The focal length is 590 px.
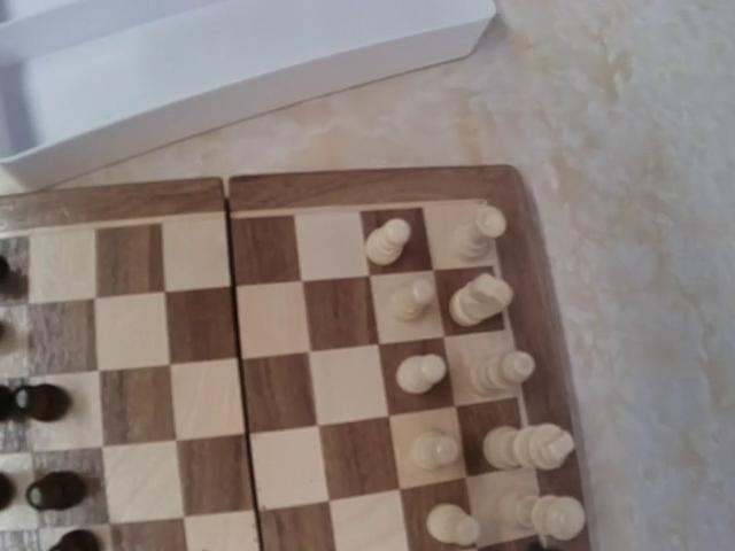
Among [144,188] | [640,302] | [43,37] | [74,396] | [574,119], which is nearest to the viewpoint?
[74,396]

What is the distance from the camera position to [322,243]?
0.256 m

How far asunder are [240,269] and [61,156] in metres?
0.101

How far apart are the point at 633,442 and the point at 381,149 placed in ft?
0.667

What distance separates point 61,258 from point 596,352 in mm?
263

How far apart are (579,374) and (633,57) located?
0.724ft

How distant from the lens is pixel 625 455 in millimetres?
282

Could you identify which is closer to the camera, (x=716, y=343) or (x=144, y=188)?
(x=144, y=188)

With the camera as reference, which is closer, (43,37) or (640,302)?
(43,37)

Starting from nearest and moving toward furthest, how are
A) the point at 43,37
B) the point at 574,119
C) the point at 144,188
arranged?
the point at 144,188, the point at 43,37, the point at 574,119

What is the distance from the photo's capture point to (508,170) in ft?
0.937

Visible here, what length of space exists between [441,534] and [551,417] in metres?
0.074

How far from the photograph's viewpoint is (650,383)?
0.970ft

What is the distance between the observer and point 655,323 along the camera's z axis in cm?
30.6

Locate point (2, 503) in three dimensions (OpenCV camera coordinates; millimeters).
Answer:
(-142, 90, 202)

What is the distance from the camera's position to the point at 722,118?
361 mm

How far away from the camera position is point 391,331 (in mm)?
251

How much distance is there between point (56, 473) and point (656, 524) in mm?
288

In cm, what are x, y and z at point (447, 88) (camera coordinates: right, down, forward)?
(4.8, -10.6, 32.2)

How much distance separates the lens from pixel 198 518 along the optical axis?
0.217 meters

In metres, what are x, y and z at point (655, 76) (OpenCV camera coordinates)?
(0.197, -0.134, 0.358)

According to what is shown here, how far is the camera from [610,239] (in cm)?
31.5

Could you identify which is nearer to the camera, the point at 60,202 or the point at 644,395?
the point at 60,202
